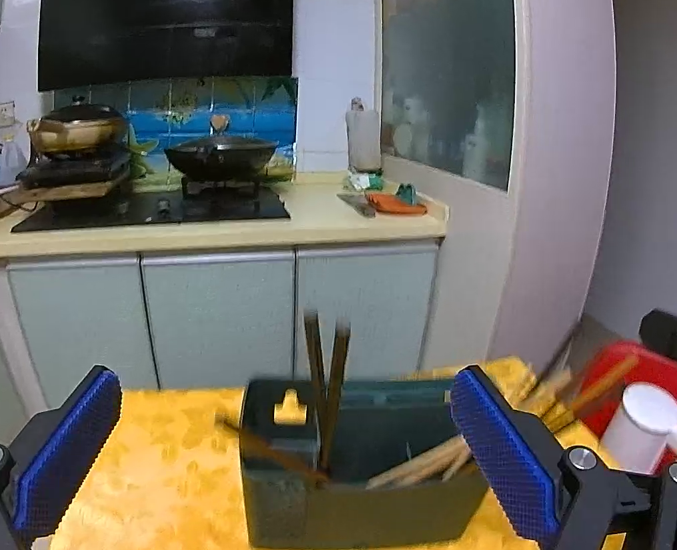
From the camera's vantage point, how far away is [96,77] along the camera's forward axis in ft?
3.311

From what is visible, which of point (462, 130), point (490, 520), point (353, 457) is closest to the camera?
point (353, 457)

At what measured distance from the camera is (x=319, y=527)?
0.998ft

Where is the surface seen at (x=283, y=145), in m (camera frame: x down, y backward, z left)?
(-0.458, -1.399, 0.190)

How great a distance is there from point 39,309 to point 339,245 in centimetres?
77.4

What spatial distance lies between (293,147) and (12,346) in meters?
1.128

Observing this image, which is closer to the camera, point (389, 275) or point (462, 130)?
point (462, 130)

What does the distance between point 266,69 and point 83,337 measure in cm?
96.1

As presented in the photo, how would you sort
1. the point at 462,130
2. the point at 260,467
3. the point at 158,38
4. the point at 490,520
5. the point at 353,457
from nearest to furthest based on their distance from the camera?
1. the point at 260,467
2. the point at 353,457
3. the point at 490,520
4. the point at 462,130
5. the point at 158,38

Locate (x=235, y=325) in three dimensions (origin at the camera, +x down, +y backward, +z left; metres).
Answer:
(0.127, -0.990, 0.251)

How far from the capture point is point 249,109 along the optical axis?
1316mm

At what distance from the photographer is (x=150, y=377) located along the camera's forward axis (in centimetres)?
98.1

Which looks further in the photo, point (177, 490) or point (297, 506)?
point (177, 490)

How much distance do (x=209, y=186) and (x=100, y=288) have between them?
17.78 inches

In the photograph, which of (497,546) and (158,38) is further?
(158,38)

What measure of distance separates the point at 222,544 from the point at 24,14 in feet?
5.426

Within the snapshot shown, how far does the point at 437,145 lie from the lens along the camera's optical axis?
1076 millimetres

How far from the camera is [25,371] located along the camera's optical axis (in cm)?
87.4

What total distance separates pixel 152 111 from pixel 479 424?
1.430 metres

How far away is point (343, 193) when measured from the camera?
51.25 inches

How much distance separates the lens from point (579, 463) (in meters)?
0.070

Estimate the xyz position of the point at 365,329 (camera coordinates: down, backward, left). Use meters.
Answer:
(0.147, -1.102, -0.073)

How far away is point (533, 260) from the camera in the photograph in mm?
830
